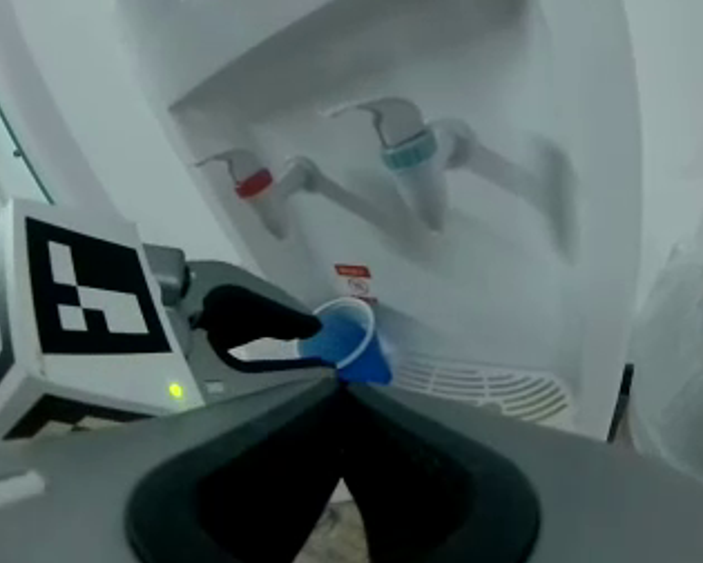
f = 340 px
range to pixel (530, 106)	13 cm.
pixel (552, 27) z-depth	9 cm.
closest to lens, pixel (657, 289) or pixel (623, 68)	Pixel (623, 68).
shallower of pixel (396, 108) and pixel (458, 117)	Pixel (396, 108).
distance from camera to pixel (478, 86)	14 cm.
